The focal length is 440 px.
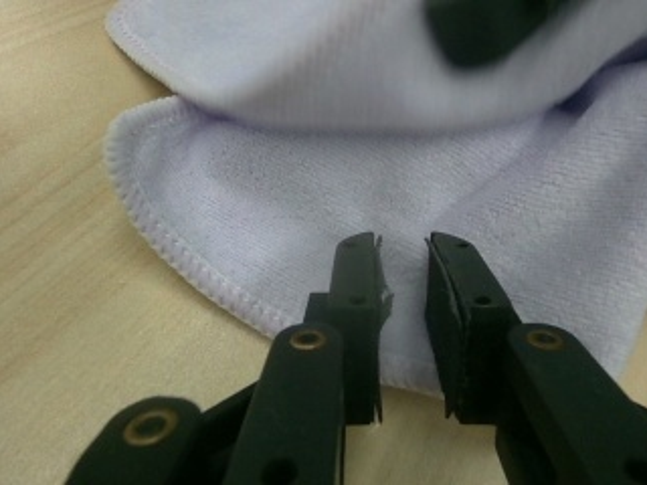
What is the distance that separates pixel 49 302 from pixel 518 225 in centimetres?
10.8

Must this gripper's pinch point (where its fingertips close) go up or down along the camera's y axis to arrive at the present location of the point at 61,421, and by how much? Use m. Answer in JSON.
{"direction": "down", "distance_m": 0.029}

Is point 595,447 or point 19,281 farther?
point 19,281

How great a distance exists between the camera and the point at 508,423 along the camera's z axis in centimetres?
6.9

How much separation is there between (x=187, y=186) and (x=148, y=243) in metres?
0.018

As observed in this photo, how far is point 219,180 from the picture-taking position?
0.340ft

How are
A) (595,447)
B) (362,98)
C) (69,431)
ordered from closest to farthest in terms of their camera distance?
(595,447) < (69,431) < (362,98)

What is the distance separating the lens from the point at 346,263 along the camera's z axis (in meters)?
0.086

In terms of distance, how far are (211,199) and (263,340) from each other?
0.034 metres

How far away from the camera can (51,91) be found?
5.17 inches

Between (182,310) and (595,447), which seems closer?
(595,447)

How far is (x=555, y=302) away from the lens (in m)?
0.087

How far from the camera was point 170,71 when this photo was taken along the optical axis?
12.0cm

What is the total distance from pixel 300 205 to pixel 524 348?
5.9cm

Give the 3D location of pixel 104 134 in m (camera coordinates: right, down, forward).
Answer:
(-0.061, -0.030, 0.128)

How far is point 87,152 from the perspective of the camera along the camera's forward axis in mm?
124

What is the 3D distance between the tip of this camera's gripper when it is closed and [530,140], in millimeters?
57

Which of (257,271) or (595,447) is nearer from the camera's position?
(595,447)

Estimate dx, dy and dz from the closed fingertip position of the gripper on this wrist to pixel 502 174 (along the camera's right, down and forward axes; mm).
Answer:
(29, -26, 2)

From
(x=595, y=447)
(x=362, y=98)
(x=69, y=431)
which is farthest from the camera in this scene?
(x=362, y=98)

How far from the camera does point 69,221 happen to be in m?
0.114

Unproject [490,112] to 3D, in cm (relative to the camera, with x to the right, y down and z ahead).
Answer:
(4.9, -3.8, 12.4)

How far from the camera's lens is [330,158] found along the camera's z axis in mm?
109

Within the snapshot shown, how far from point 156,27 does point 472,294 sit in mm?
126

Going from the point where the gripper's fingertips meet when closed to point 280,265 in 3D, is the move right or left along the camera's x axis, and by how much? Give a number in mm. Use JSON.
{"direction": "left", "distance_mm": 28}

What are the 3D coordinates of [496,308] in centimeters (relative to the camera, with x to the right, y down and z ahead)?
(2.8, 1.1, 7.0)

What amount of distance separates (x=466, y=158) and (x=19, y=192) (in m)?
0.115
